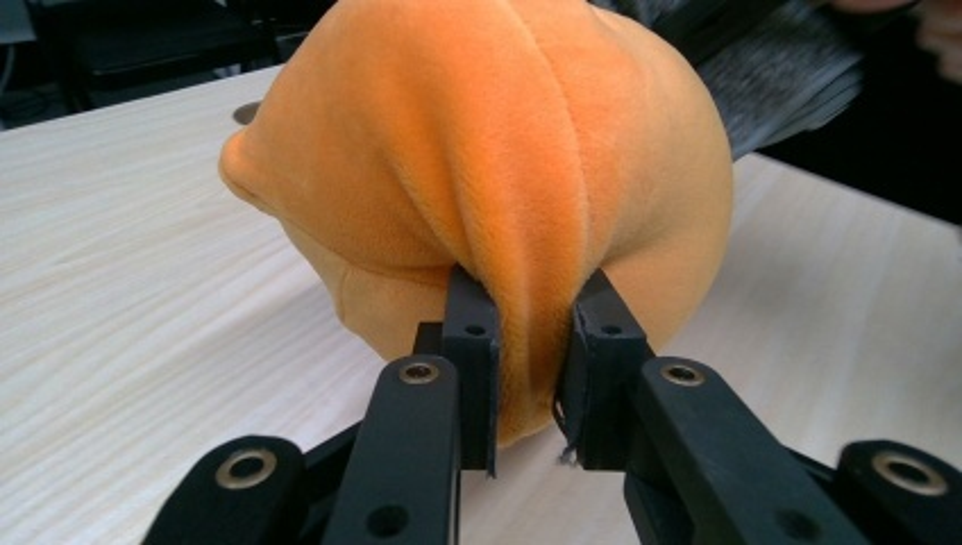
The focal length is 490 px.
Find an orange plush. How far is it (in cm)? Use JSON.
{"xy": [486, 135], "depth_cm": 7.6}
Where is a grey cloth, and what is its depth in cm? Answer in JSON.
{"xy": [783, 76], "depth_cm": 19.5}
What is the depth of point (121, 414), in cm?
18.6
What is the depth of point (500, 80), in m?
0.075
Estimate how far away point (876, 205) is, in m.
0.360
